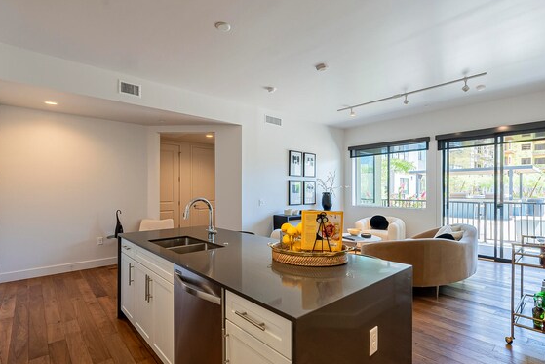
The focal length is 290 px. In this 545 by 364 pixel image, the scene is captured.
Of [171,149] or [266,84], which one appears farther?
[171,149]

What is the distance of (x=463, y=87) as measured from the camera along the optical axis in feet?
13.4

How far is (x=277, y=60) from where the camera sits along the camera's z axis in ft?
11.6

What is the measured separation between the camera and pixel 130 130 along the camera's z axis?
5.04 metres

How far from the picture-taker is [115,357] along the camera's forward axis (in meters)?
2.17

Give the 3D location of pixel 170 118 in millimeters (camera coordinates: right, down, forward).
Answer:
(-1692, -1041, 4745)

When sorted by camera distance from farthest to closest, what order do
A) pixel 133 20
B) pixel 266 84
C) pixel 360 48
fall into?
pixel 266 84, pixel 360 48, pixel 133 20

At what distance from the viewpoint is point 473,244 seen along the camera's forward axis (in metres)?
3.69

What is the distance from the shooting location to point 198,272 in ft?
5.08

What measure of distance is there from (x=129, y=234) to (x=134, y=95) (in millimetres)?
2146

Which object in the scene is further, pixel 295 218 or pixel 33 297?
pixel 295 218

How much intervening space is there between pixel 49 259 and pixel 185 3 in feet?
13.6

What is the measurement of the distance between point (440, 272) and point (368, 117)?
13.0 feet

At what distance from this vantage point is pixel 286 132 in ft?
20.1

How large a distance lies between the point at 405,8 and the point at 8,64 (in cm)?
406

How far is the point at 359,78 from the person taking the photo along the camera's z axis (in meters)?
4.14

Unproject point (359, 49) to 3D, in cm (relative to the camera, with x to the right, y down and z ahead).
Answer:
(97, -149, 329)

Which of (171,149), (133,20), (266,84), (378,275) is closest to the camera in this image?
(378,275)

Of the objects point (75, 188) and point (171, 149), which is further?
point (171, 149)

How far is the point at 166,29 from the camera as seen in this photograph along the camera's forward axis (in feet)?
9.40

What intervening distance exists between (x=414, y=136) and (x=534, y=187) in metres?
2.16

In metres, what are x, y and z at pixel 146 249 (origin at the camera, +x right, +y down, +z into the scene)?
(-0.96, 0.51, 2.15)

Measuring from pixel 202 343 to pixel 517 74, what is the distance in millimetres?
5060
